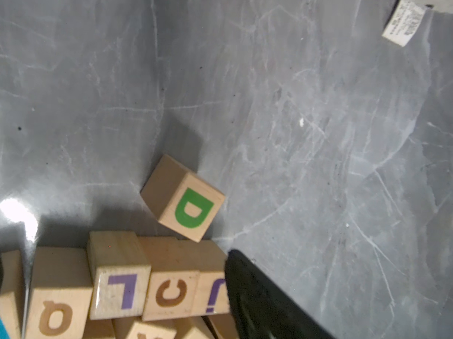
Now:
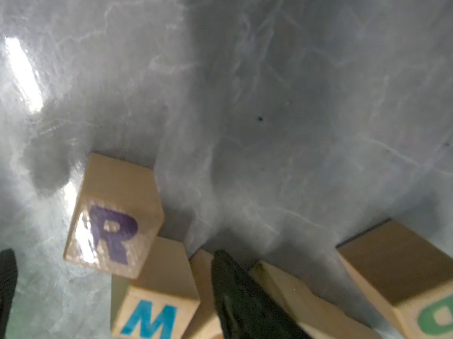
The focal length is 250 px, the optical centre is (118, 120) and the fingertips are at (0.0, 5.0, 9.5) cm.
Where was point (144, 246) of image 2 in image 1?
out of view
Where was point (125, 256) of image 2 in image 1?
out of view
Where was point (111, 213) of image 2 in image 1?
out of view
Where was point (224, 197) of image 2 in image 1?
[31, 198]
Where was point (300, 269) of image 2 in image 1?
[127, 222]
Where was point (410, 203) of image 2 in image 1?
[168, 137]
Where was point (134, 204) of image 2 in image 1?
out of view
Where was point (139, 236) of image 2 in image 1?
out of view
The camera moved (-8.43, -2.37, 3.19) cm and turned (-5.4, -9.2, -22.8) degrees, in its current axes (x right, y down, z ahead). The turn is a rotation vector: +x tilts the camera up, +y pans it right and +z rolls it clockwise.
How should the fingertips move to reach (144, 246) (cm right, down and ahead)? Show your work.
Same point in image 1: out of view, so can't triangulate
Depth by eye ≈ 8.8 cm
Right of the camera ≈ 0.9 cm
Down from the camera ≈ 4.2 cm
From the fingertips = (right, down, depth) - fingertips = (0.9, 4.2, 8.8) - (0.0, 5.0, 9.5) = (0.9, -0.8, -0.7) cm
Between the fingers? maybe
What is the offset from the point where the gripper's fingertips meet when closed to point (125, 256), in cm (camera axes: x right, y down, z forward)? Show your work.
Same point in image 1: out of view, so can't triangulate
Depth by eye ≈ 9.0 cm
Right of the camera ≈ 0.3 cm
Down from the camera ≈ 4.6 cm
From the fingertips = (right, down, depth) - fingertips = (0.3, 4.6, 9.0) - (0.0, 5.0, 9.5) = (0.3, -0.4, -0.5) cm
Between the fingers? yes
